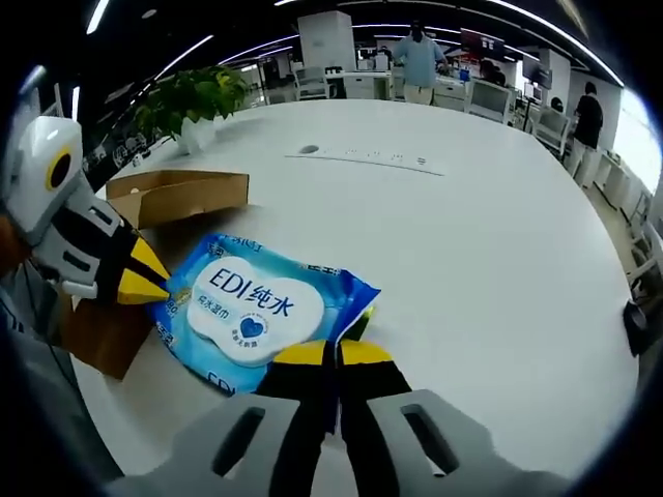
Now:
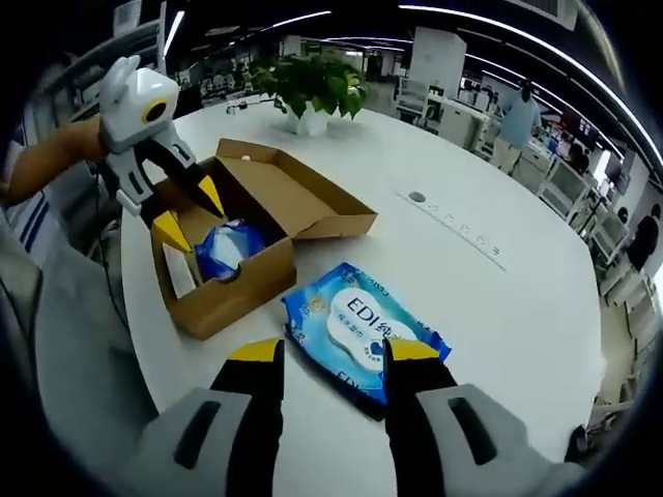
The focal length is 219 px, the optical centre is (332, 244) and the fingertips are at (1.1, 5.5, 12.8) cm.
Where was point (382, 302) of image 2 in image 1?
[256, 261]
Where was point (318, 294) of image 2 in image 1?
[183, 283]
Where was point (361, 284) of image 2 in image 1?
[229, 251]
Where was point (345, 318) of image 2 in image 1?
[206, 299]
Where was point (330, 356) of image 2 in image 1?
[199, 355]
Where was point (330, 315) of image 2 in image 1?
[191, 301]
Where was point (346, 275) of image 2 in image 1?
[212, 248]
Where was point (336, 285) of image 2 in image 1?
[202, 264]
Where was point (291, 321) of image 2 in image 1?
[157, 323]
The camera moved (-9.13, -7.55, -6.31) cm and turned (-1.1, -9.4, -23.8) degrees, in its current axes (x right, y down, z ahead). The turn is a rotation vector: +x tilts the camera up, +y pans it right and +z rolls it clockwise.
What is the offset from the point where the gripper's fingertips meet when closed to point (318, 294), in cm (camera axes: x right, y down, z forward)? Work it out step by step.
Same point in image 1: (183, 283)
Lens distortion: too large to triangulate
Depth by eye ≈ 24.1 cm
Right of the camera = (x - centre x) * depth / focal length = (318 - 332) * 24.1 / 219 = -1.5 cm
Down from the camera = (y - centre y) * depth / focal length = (294 - 244) * 24.1 / 219 = 5.5 cm
From the fingertips = (right, down, depth) - fingertips = (-1.5, 5.5, 24.1) - (1.1, 5.5, 12.8) = (-2.6, 0.0, 11.3) cm
Is that point where the fingertips would close? no
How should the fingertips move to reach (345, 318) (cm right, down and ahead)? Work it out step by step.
Same point in image 1: (206, 299)
Lens distortion: too large to triangulate
Depth by eye ≈ 21.9 cm
Right of the camera ≈ 1.3 cm
Down from the camera ≈ 7.7 cm
From the fingertips = (right, down, depth) - fingertips = (1.3, 7.7, 21.9) - (1.1, 5.5, 12.8) = (0.2, 2.2, 9.1) cm
Is that point where the fingertips would close? no
